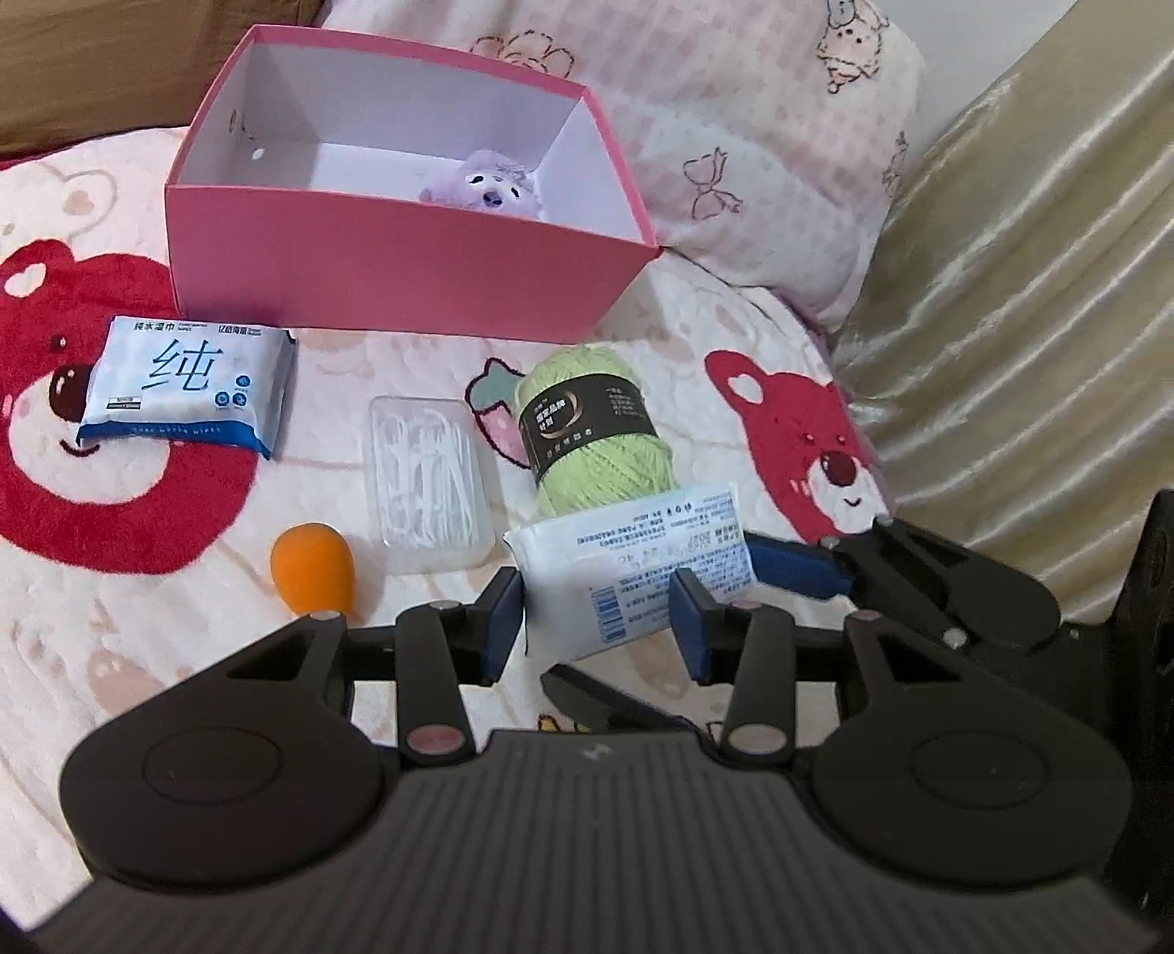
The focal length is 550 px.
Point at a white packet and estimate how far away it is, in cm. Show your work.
Location: (596, 571)
Endpoints: (616, 504), (645, 635)
Apparent size = √((645 - 616)² + (635 - 504)²) = 134 px
Real size ≈ 4.0 cm
Distance from the camera = focal length × real size / apparent size = 550 × 4.0 / 134 = 16.4 cm
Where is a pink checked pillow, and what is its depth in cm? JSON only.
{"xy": [760, 120], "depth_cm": 44.4}
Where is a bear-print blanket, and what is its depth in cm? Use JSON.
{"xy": [132, 548], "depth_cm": 18.7}
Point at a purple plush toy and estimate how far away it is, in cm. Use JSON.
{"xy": [491, 183], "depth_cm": 37.6}
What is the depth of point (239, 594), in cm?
20.9
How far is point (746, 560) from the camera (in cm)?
17.6
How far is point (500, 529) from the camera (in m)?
0.297
